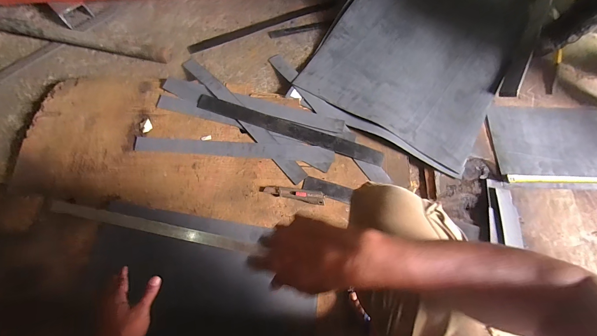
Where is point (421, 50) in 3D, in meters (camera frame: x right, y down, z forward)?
(0.469, -0.451, 1.033)

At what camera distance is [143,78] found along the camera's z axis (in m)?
0.923

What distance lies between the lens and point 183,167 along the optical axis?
2.699 feet

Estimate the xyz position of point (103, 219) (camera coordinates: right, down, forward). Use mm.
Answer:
(-537, 142, 745)

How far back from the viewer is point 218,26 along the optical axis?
1025mm

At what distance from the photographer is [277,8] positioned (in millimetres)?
1068

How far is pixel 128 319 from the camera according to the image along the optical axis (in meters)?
0.430

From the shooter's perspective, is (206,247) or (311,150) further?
(311,150)

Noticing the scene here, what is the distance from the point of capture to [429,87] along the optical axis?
3.143ft

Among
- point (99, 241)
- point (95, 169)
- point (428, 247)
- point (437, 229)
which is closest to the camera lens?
point (428, 247)

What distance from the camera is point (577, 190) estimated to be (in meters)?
0.820

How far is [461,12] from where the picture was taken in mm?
1046

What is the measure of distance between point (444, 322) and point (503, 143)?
752 mm

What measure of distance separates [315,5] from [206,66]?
496 millimetres

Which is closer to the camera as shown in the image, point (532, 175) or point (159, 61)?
point (532, 175)

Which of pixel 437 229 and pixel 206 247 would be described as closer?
pixel 437 229

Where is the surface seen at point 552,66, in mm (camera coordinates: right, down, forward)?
(909, -365, 969)

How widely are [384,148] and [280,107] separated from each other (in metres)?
0.362

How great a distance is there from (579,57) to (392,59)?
28.84 inches

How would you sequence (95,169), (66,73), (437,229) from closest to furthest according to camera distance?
(437,229) < (95,169) < (66,73)

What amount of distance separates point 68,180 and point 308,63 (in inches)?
33.14

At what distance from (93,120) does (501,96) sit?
1.348m

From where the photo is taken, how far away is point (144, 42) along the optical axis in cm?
96.3
